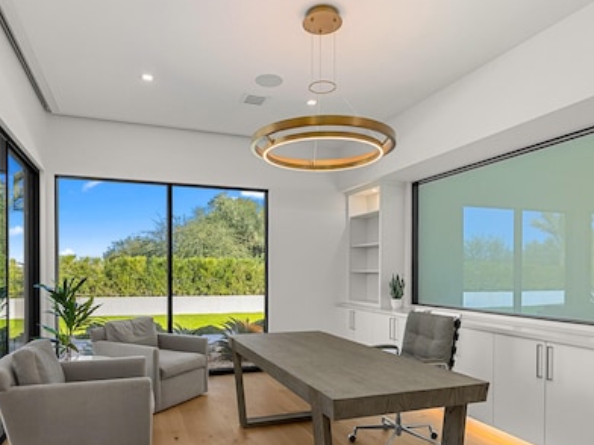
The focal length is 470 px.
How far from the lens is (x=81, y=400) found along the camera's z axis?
2.91 metres

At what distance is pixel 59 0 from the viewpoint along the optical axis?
123 inches

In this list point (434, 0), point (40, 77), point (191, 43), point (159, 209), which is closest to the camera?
point (434, 0)

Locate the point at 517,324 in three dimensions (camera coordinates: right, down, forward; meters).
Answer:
(1.83, 0.85, 3.86)

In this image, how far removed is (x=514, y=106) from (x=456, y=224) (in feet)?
5.48

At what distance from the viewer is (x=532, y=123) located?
11.4ft

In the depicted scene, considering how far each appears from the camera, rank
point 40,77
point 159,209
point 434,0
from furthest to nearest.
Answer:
point 159,209
point 40,77
point 434,0

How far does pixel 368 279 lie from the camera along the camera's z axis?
6347mm

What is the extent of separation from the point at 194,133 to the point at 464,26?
3.53m

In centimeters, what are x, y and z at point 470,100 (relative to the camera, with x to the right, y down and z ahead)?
(146, -102, 404)

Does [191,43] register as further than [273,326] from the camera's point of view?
No

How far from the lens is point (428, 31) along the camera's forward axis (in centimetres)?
337

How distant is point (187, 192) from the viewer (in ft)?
19.4

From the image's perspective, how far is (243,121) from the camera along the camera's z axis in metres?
5.48

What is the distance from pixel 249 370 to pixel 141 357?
2439 millimetres

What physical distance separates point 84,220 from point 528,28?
4.73 meters

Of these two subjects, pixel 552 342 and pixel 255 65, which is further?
pixel 255 65

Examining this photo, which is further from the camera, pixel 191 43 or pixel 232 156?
pixel 232 156

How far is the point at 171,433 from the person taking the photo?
372 centimetres

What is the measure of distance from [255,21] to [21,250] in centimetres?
309

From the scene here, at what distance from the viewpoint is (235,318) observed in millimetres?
6001

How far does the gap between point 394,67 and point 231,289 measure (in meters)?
3.37

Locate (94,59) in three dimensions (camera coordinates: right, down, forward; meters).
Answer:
(-1.63, -1.30, 3.94)
